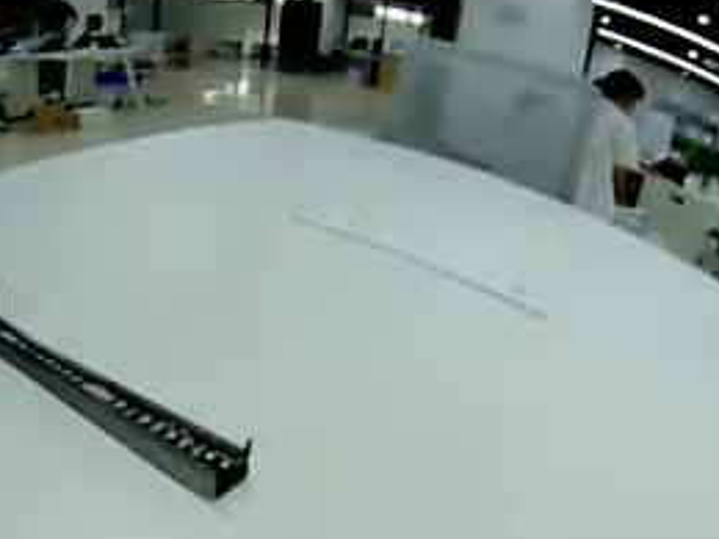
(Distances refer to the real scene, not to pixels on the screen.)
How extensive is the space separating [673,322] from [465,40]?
458.7 centimetres

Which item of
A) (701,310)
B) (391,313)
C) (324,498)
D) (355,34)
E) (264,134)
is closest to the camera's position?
(324,498)

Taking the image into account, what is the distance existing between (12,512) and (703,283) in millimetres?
1062

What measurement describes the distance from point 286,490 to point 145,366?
133 mm

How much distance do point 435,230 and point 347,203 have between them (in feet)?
0.39

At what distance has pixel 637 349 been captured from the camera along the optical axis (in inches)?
22.05

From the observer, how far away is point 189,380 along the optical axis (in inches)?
13.59

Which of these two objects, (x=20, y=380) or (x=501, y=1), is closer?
(x=20, y=380)

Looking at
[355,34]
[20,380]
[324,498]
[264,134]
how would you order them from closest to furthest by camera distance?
[324,498]
[20,380]
[264,134]
[355,34]

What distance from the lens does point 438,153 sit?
1.28m

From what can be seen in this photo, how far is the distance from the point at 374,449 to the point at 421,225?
0.45 metres

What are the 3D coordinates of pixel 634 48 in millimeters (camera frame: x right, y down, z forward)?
(2938, -2486, 5428)

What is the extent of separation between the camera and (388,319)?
47.7 centimetres

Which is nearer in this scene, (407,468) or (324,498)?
(324,498)

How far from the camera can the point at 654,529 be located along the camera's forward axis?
0.32 meters

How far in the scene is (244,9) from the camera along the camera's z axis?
19.044 feet

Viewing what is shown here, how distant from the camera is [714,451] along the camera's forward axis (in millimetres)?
423

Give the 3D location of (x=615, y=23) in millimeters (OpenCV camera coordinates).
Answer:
(2736, -2717, 5389)

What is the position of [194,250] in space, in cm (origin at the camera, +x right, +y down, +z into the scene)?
(-14.9, -2.1, 52.9)

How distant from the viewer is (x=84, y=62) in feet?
12.86

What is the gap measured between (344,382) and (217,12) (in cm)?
617.8

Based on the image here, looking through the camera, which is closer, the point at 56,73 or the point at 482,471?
the point at 482,471

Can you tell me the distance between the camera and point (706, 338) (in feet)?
2.21
